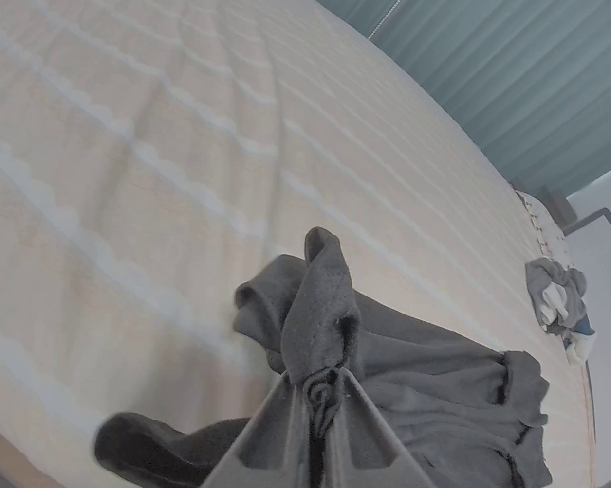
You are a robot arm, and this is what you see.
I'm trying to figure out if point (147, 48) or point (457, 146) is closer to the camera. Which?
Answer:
Point (147, 48).
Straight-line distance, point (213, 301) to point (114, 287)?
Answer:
Approx. 57 mm.
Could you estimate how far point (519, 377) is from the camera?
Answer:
Approx. 251 mm.
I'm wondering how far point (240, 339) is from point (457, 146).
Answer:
Approx. 893 mm.
